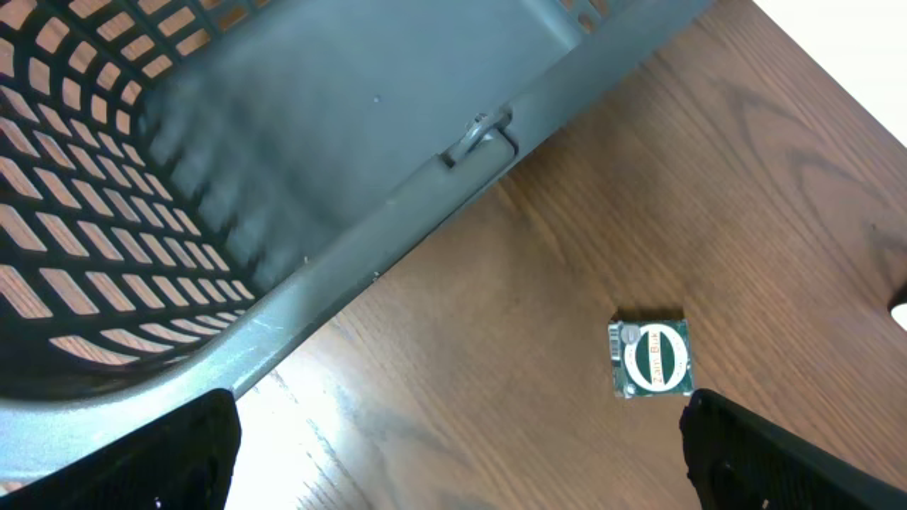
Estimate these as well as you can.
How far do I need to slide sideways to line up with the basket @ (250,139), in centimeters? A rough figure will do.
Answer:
left 18 centimeters
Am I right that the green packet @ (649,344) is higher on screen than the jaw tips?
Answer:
yes
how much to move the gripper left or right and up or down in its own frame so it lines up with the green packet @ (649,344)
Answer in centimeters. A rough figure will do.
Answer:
right 16 centimeters, down 16 centimeters
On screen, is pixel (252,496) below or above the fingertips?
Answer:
below
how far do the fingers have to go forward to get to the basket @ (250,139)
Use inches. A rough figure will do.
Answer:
13 inches
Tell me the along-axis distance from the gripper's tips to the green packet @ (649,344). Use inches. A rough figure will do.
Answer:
10 inches
